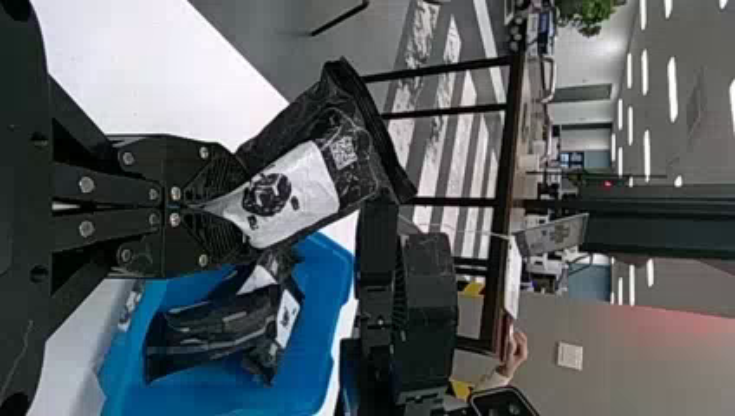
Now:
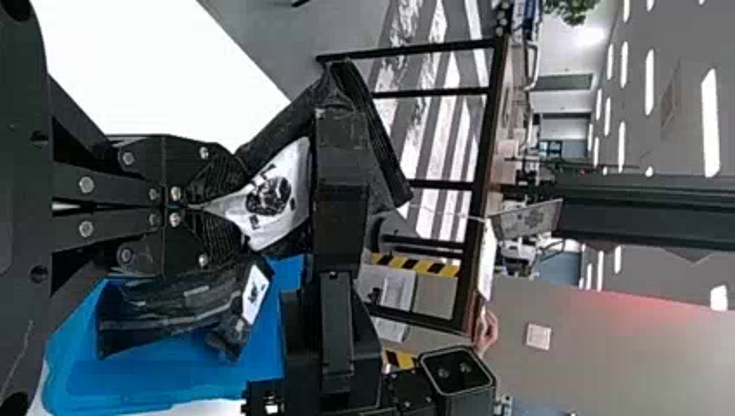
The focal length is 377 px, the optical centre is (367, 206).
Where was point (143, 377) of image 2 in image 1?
[185, 400]
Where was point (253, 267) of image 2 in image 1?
[285, 292]
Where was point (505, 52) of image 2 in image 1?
[521, 67]
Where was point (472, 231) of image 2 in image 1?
[496, 248]
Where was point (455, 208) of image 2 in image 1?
[476, 226]
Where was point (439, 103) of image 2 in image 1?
[456, 120]
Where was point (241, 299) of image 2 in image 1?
[275, 323]
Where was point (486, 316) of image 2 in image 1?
[514, 335]
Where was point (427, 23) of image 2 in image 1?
[441, 43]
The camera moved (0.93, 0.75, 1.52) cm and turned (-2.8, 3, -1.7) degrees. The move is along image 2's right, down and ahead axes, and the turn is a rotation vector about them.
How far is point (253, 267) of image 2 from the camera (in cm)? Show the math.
In image 1: (285, 292)
Lens distortion: small
With the camera's turn undone = (285, 292) rotated by (2.8, -3, 1.7) degrees = (263, 271)
Parallax in x = 263 − 253 = 10 px
Pixels from centre = 263 − 367 = -104 px
Depth = (focal length × move right − pixels from centre × move ahead) / parallax = (377 × 0.93 − (-104) × 1.52) / 10 = (350.61 − (-158.08)) / 10 = 508.69 / 10 = 50.9 cm
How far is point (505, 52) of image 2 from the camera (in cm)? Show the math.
In image 1: (521, 67)
Lens distortion: small
With the camera's turn undone = (521, 67) rotated by (2.8, -3, 1.7) degrees = (505, 53)
Parallax in y = 53 − 52 = 1 px, too small to triangulate
Depth ≈ 148.7 cm
